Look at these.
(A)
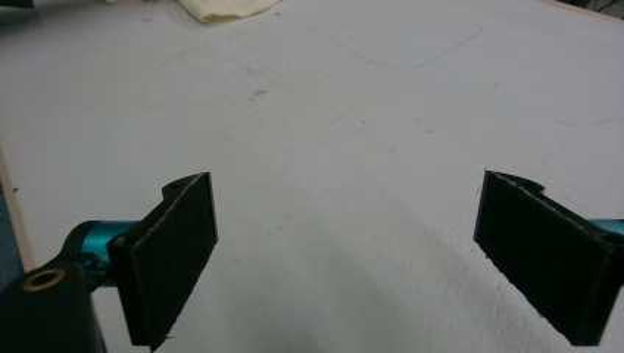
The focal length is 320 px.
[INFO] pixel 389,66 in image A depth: 268 mm
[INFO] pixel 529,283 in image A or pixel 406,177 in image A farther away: Pixel 406,177 in image A
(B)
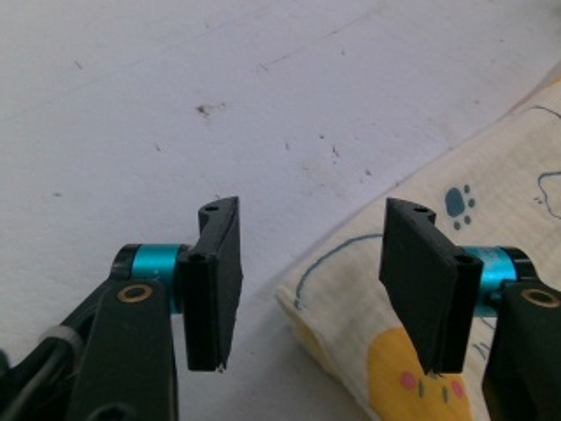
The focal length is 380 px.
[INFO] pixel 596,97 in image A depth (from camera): 239 mm
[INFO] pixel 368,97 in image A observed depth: 239 mm
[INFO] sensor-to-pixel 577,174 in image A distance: 189 mm
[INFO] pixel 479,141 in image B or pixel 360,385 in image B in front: Pixel 360,385 in image B
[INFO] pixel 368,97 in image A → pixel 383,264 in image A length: 133 mm
